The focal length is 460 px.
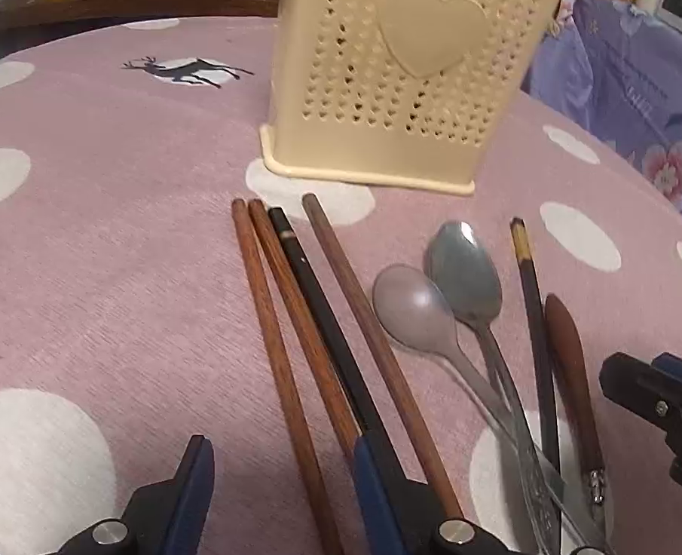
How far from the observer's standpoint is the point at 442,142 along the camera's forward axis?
0.26 meters

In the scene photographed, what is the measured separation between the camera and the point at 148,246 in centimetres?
19.1

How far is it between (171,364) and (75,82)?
291 mm

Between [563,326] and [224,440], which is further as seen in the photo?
[563,326]

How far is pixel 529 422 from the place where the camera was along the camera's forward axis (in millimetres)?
170

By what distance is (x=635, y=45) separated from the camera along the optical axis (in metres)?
0.77

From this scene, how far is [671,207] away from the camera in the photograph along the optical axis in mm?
418

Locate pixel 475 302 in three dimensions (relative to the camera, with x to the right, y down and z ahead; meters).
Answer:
(0.060, 0.010, 0.200)

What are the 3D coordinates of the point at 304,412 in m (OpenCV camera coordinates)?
(-0.012, 0.045, 0.151)

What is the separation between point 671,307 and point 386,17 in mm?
266

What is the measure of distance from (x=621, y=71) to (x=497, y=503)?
1.04m

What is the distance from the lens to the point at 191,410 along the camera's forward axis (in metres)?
0.14

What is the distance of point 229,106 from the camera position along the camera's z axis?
0.31 meters

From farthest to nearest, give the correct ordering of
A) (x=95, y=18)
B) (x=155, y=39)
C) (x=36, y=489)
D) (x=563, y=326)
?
(x=95, y=18)
(x=155, y=39)
(x=563, y=326)
(x=36, y=489)

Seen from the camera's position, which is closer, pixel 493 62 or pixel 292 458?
pixel 292 458

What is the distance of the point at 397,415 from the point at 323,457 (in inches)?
1.28

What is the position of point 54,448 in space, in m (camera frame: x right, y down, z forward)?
(-0.089, 0.052, 0.117)

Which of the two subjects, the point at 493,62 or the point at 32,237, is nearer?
the point at 32,237

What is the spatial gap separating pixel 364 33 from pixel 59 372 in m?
0.20

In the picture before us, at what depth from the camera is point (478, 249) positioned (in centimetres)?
21.3

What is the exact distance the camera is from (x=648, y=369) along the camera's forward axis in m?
0.14

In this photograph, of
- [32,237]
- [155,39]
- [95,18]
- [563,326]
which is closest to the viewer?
[32,237]

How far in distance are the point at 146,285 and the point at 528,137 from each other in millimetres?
379
